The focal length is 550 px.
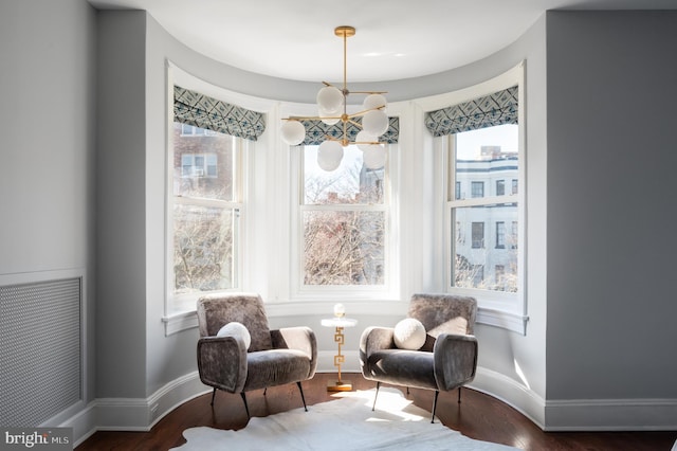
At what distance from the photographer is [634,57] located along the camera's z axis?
141 inches

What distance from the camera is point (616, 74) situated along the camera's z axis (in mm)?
3576

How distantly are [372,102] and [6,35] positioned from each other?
2.04 m

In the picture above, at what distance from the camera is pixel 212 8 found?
3508 millimetres

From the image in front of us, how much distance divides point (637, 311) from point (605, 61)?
1637 mm

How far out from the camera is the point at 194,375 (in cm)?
424

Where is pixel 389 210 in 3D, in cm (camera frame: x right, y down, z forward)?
(48, -14, 516)

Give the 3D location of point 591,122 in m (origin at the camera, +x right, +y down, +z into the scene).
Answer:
(1.65, -0.67, 3.57)

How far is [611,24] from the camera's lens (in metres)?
3.58

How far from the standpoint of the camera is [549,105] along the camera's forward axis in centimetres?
358

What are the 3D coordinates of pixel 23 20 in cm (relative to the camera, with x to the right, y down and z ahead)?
(-159, -104, 277)

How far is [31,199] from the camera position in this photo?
283cm

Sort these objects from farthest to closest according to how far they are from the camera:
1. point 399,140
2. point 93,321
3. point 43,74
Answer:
point 399,140 > point 93,321 > point 43,74

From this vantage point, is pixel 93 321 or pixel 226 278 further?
pixel 226 278

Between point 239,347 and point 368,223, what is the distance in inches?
80.9

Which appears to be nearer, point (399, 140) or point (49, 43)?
point (49, 43)

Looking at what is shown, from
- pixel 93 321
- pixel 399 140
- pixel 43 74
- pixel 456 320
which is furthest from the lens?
pixel 399 140

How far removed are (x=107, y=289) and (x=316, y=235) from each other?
211cm

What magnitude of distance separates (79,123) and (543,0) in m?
2.95

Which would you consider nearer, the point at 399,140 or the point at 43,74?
the point at 43,74

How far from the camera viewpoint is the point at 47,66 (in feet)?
9.77

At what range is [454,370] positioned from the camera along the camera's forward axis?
12.1 ft

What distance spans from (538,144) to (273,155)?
233cm
